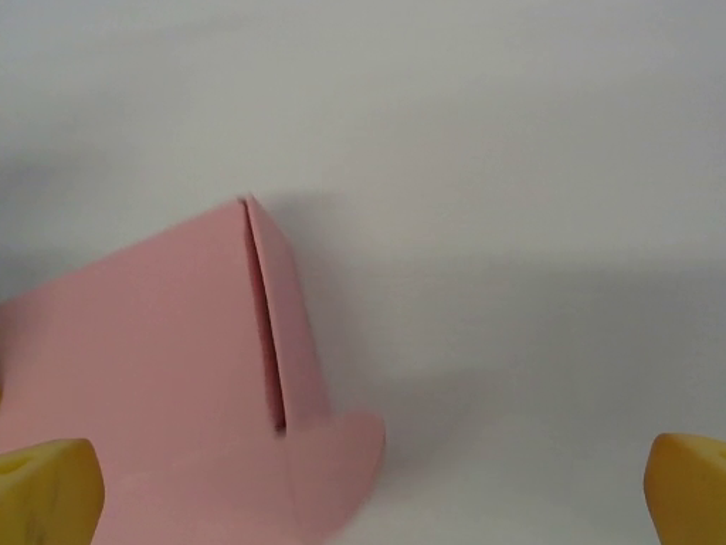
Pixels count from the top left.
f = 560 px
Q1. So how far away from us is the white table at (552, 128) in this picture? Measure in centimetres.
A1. The white table at (552, 128) sits about 24.7 cm away.

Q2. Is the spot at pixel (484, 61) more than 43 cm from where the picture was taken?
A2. No

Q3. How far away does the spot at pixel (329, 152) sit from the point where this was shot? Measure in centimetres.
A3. 28.2 cm.

